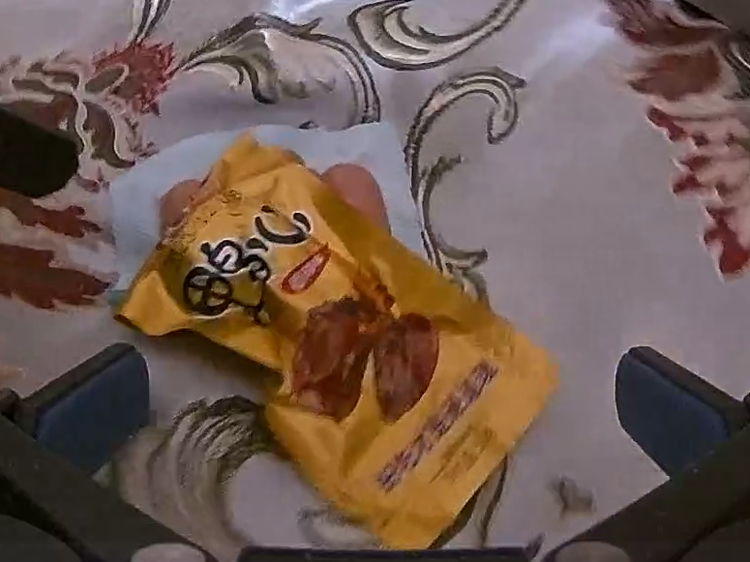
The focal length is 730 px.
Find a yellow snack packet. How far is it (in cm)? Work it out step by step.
Position in the image: (408, 392)
Edge pixels: (178, 223), (493, 470)
Apparent size = √((493 - 178)² + (470 - 223)²) = 400 px
Physical size ≈ 9.5 cm
Distance = focal length · physical size / apparent size = 730 · 9.5 / 400 = 17.3 cm
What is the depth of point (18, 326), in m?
0.15
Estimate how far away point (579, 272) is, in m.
0.19
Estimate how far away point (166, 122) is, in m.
0.23
